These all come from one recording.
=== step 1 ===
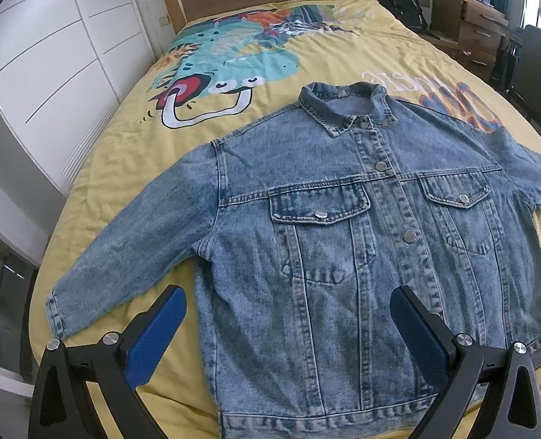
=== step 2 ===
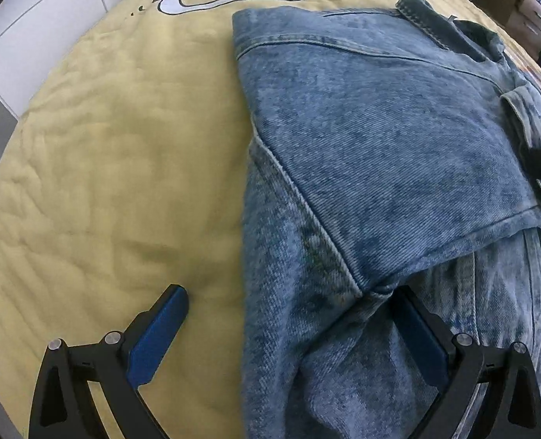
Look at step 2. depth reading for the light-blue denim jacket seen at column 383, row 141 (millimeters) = 99
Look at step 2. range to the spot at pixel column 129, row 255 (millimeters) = 107
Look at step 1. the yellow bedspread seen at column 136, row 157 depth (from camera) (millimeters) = 461
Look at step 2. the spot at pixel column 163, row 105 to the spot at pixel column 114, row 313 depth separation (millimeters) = 41
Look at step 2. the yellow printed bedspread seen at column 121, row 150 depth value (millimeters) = 130
